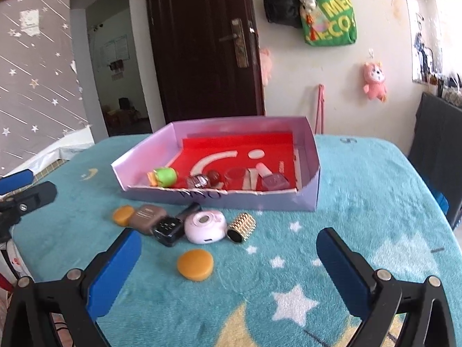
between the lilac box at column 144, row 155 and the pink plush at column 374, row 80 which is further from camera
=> the pink plush
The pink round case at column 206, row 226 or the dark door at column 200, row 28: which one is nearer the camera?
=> the pink round case
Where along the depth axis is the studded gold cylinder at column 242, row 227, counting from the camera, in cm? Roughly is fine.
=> roughly 23 cm
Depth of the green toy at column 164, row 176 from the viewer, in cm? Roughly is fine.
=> roughly 33 cm
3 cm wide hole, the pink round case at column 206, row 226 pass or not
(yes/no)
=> no
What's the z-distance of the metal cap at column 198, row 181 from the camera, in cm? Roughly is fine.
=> roughly 32 cm
